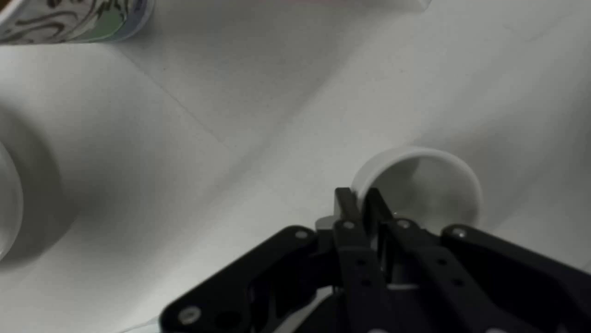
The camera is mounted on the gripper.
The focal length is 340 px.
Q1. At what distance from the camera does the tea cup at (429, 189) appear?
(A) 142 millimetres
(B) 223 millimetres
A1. (B)

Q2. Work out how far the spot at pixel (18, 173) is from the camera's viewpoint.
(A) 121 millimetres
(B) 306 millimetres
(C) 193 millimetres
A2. (C)

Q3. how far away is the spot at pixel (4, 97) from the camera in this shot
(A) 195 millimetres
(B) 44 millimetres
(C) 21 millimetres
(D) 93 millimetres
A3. (A)

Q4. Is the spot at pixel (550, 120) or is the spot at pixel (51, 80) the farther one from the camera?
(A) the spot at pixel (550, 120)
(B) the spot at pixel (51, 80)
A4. (A)

